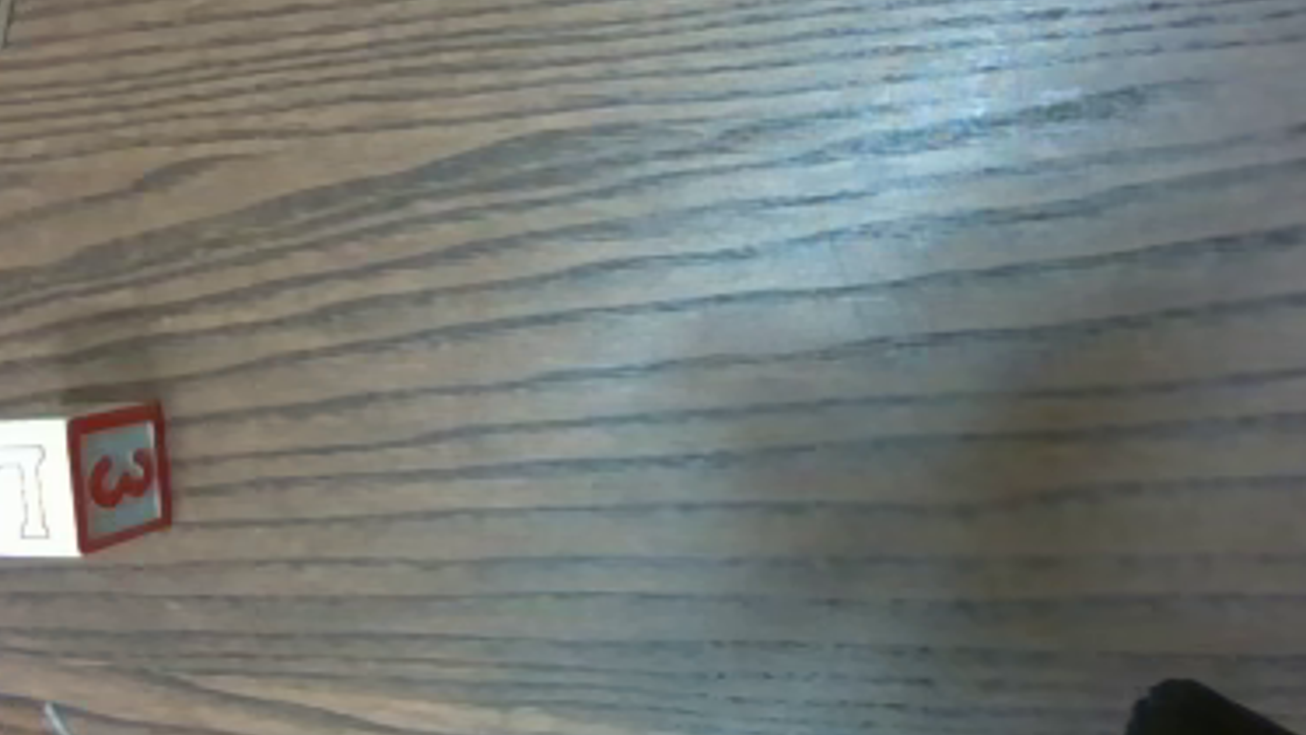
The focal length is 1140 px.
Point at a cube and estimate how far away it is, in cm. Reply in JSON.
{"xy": [68, 477], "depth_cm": 23.4}
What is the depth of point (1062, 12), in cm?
19.6
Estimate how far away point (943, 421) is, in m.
0.207
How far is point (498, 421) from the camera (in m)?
0.235
